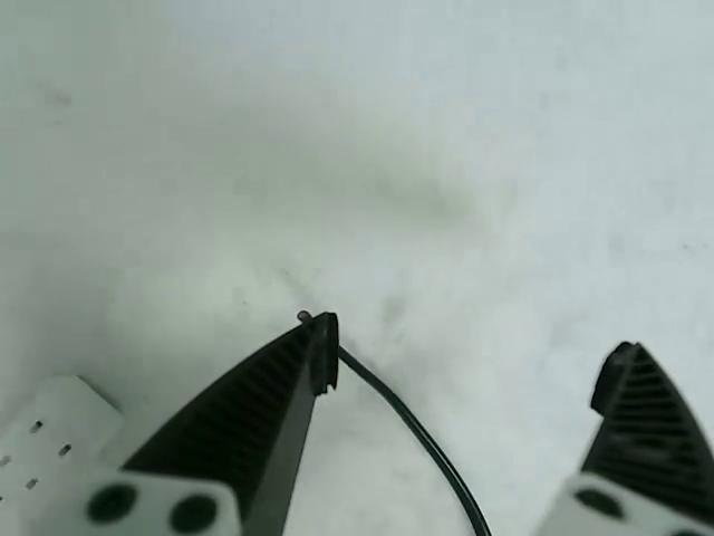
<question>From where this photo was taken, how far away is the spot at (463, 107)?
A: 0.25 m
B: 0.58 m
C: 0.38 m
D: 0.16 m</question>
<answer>D</answer>
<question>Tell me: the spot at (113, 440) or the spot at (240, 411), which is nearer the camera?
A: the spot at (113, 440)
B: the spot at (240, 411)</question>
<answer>B</answer>
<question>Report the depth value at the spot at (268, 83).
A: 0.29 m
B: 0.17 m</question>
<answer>B</answer>
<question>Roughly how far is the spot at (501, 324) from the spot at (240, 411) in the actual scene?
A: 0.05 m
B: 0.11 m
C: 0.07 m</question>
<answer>B</answer>
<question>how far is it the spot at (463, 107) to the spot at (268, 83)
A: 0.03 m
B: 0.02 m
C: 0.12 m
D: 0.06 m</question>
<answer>D</answer>
